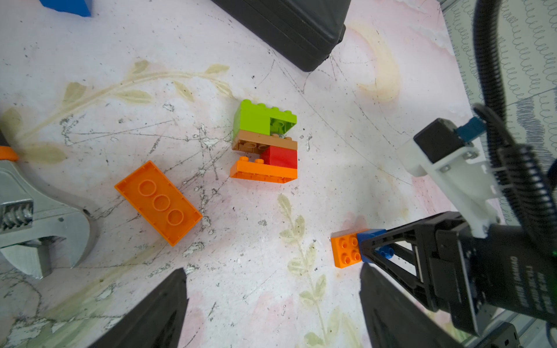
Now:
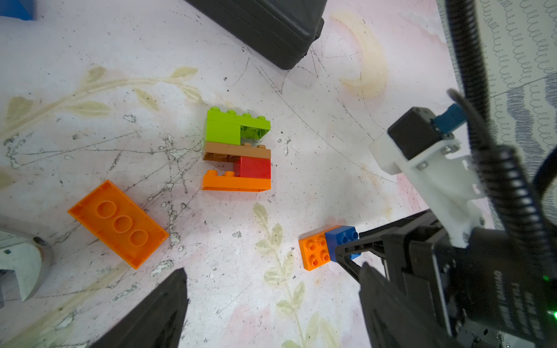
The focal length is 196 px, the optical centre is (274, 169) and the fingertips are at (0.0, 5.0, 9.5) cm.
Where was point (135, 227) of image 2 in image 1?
[172, 207]
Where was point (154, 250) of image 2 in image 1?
[189, 230]
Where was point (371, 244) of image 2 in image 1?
[401, 234]
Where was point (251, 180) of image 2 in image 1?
[280, 168]
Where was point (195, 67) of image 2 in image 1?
[226, 65]
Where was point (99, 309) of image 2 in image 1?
[136, 284]
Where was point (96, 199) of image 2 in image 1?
[139, 178]
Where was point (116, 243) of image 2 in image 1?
[155, 220]
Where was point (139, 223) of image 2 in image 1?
[175, 203]
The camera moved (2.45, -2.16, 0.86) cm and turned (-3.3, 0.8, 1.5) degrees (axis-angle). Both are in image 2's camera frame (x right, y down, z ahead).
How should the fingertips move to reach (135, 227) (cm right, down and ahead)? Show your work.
Match in image 1: (172, 207)
Lens distortion: small
With the camera's turn undone = (172, 207) rotated by (3.3, -0.8, -1.5) degrees = (170, 198)
Shift in x = 170 - 135 = 35 px
Pixels from centre = 170 - 274 = -104 px
Depth = (focal length * move right - pixels from centre * move ahead) / shift = (196 * 2.45 - (-104) * 0.86) / 35 = (480.2 - (-89.44)) / 35 = 569.64 / 35 = 16.3 cm
Right of the camera ~ -11.6 cm
Down from the camera ~ 4.6 cm
From the fingertips = (right, down, depth) - fingertips = (-11.6, 4.6, 16.3) - (0.0, 5.0, 9.5) = (-11.6, -0.4, 6.8) cm
Is that point where the fingertips would close? no
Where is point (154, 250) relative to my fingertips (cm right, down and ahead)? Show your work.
Match in image 1: (189, 230)
Lens distortion: small
With the camera's turn undone = (189, 230) rotated by (3.3, -0.8, -1.5) degrees = (189, 220)
Shift in x = 189 - 154 = 35 px
Pixels from centre = 189 - 274 = -85 px
Depth = (focal length * move right - pixels from centre * move ahead) / shift = (196 * 2.45 - (-85) * 0.86) / 35 = (480.2 - (-73.1)) / 35 = 553.3 / 35 = 15.8 cm
Right of the camera ~ -9.7 cm
Down from the camera ~ 6.2 cm
From the fingertips = (right, down, depth) - fingertips = (-9.7, 6.2, 15.8) - (0.0, 5.0, 9.5) = (-9.7, 1.2, 6.3) cm
Is that point where the fingertips would close? no
